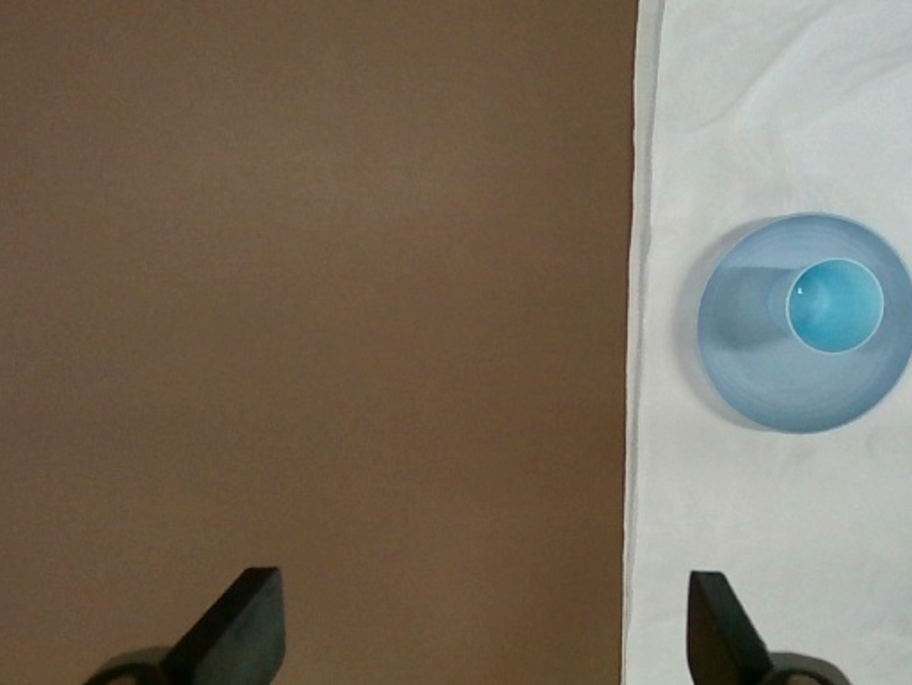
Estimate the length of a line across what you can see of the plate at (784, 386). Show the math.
Actual size ≈ 19.6 cm
Opposite edges: (807, 214), (807, 431)
Size in the image = 431 − 214 = 217 px
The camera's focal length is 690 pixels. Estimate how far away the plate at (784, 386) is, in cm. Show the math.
Distance from the camera = focal length × actual size ÷ size in the image = 690 × 19.6 ÷ 217 = 62.3 cm
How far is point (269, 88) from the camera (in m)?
0.611
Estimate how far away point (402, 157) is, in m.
0.617
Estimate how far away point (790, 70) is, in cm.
60.0
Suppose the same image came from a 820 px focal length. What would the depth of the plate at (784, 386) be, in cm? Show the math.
Distance from the camera = focal length × actual size ÷ size in the image = 820 × 19.6 ÷ 217 = 74.1 cm
